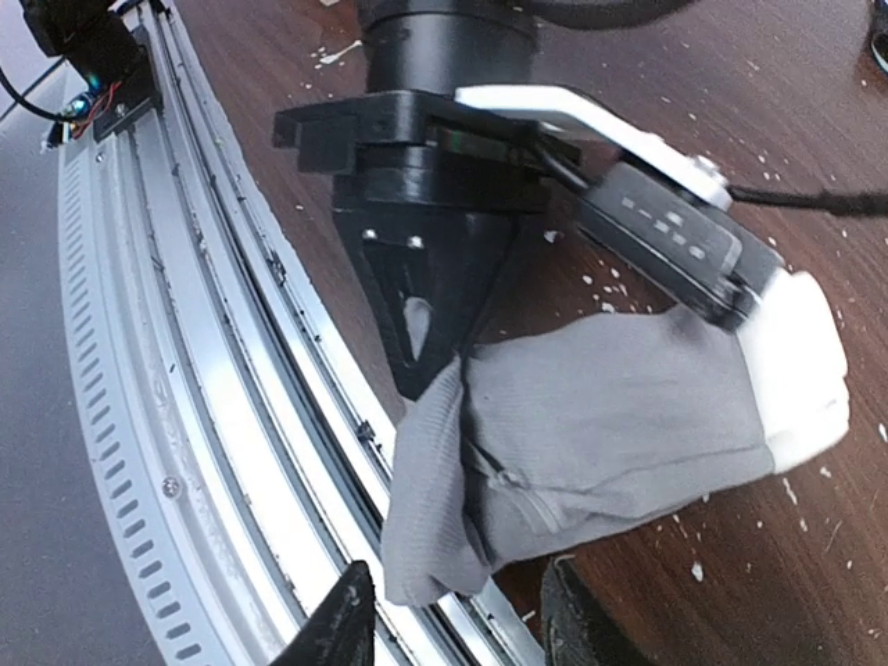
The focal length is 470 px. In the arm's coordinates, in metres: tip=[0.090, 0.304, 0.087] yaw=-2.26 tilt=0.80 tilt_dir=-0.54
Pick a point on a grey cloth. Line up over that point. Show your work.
Grey cloth: at (575, 433)
Where the gripper would land: (481, 558)
Gap right in the image ≈ 0.033 m
Gap up in the image ≈ 0.042 m
Image right, in the arm's axes = (cos(yaw), sin(yaw)) = (cos(-2.26), sin(-2.26)) = (-0.636, -0.772)
Image up, in the arm's axes = (-sin(yaw), cos(yaw)) = (0.772, -0.636)
Move = gap right * image right + gap up * image up = 0.033 * (-0.636, -0.772) + 0.042 * (0.772, -0.636) = (0.011, -0.052) m
New position = tip + move = (0.090, 0.304) + (0.011, -0.052) = (0.101, 0.252) m
Distance to move = sqrt(0.011^2 + (-0.052)^2) = 0.053 m
Lined up to begin with (within 0.02 m)? 0.053 >= 0.02, so no
